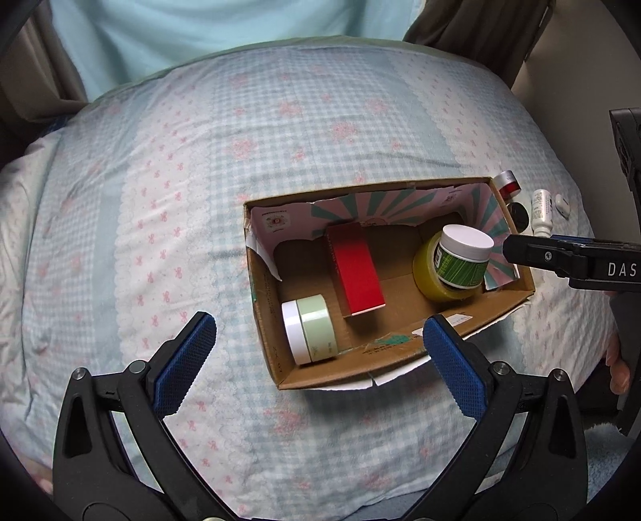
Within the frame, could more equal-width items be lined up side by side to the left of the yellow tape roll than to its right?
yes
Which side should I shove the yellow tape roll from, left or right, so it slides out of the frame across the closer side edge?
left
